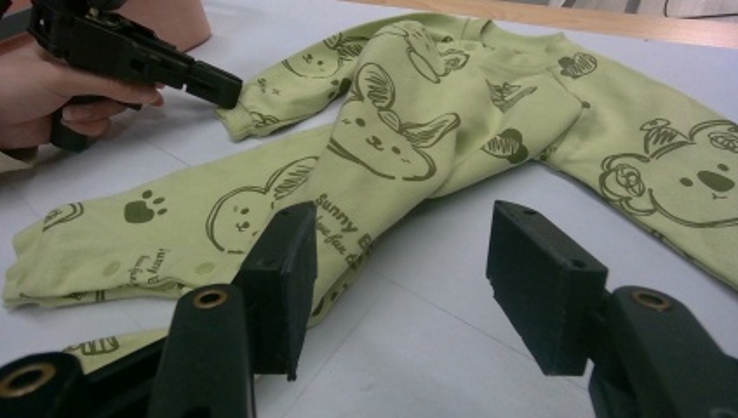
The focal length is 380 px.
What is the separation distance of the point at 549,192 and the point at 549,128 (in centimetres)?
4.0

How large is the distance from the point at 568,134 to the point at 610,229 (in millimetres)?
65

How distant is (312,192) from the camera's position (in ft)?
0.580

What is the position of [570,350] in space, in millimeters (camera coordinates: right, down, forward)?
(40, 28, 74)

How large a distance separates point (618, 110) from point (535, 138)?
2.93 inches

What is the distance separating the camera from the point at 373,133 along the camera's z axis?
19.9cm

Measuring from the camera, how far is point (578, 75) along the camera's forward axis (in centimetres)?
27.7

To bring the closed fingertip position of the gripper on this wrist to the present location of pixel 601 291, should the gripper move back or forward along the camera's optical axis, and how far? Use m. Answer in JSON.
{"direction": "back", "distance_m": 0.041}

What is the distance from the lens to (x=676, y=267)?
17.3 cm

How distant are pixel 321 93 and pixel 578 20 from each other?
29.1 centimetres

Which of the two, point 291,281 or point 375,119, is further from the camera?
point 375,119

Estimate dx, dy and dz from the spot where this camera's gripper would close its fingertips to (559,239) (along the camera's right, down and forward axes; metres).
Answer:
(0.032, 0.000, -0.031)

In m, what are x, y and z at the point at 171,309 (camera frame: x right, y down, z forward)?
(-0.104, 0.053, 0.198)

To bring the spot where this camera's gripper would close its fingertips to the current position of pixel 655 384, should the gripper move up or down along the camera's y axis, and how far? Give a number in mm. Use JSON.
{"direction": "down", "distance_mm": 18}

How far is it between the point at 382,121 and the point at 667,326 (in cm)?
17.0

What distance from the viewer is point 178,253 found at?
21.3 centimetres

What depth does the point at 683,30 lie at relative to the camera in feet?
1.141

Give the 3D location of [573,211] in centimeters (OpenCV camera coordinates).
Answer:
(11.1, 0.2, 20.3)

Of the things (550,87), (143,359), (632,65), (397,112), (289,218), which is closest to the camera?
(143,359)

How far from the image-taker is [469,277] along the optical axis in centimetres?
18.6

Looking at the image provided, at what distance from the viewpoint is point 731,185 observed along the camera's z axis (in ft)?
0.637

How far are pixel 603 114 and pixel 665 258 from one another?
0.109 metres

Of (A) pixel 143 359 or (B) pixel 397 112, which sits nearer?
(A) pixel 143 359

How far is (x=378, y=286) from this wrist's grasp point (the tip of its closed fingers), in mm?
85

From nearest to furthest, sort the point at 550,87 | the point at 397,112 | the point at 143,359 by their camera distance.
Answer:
the point at 143,359 → the point at 397,112 → the point at 550,87

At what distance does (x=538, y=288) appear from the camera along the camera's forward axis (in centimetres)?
8.0

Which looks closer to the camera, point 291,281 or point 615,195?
point 291,281
